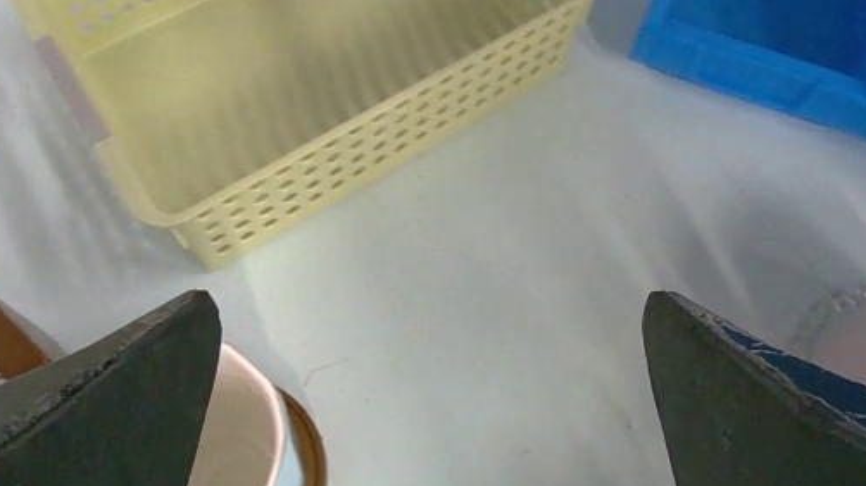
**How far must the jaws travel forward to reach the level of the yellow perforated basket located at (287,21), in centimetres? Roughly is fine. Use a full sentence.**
The yellow perforated basket located at (287,21) lies ahead of the gripper tips, along the gripper axis, by 36 centimetres.

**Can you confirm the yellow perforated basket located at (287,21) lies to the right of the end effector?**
No.

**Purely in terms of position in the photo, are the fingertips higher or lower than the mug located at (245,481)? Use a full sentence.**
The fingertips are higher in the photo.

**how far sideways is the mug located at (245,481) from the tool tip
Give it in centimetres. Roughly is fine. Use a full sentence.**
I need to move sideways to line up with the mug located at (245,481), and the move is 6 centimetres left.

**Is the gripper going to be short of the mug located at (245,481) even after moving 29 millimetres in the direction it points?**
No.

